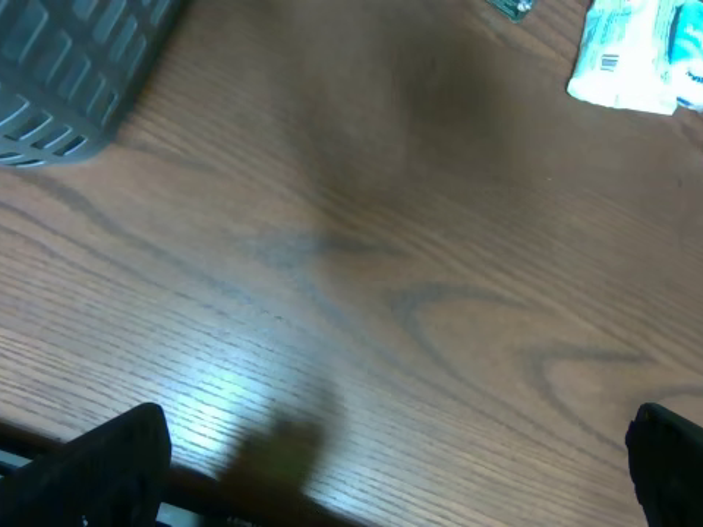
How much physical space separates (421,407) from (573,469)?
5.11 inches

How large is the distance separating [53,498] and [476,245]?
12.34 inches

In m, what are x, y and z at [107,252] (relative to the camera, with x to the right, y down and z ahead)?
(-0.160, -0.007, 0.328)

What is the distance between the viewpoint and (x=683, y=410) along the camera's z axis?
0.355 m

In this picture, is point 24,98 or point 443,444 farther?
point 443,444

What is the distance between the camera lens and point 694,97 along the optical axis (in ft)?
1.137

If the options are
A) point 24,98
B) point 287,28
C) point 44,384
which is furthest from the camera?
point 287,28

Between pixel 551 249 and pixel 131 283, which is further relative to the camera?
pixel 551 249

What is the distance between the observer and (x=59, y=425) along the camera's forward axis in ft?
1.049

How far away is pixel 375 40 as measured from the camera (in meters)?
0.350

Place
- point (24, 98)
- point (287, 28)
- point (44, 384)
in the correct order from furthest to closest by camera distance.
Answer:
point (287, 28)
point (44, 384)
point (24, 98)

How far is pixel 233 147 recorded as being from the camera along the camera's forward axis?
0.338 m

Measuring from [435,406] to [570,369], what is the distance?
10.9 cm

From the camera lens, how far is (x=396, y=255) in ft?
1.125

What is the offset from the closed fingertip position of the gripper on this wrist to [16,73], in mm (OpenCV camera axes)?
(-137, -108, 101)

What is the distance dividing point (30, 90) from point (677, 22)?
1.385 ft

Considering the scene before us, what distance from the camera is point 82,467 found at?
74 millimetres

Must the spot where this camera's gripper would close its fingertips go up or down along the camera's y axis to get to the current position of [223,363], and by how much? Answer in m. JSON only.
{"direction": "down", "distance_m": 0.034}

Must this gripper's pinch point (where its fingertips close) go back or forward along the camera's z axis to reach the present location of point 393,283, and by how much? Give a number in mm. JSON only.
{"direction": "forward", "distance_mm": 247}

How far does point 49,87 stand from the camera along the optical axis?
0.219 meters

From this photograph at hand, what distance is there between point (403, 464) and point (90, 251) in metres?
0.257

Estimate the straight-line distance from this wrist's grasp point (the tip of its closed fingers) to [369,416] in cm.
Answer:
25.2

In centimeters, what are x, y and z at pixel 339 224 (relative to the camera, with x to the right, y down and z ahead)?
(-0.8, -2.7, 34.1)

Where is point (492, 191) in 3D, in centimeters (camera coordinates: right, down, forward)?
(10.7, -5.5, 35.2)

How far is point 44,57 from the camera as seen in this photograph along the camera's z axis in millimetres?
206

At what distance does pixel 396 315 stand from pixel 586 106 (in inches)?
8.88
